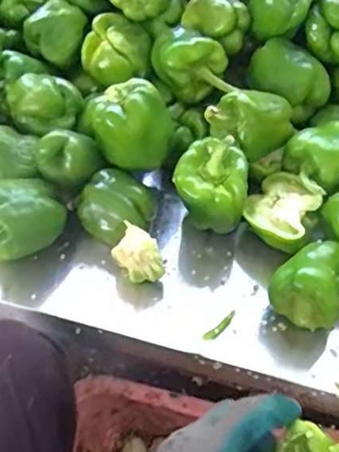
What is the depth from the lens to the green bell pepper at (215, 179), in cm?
60.5
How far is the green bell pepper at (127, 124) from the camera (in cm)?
61.1
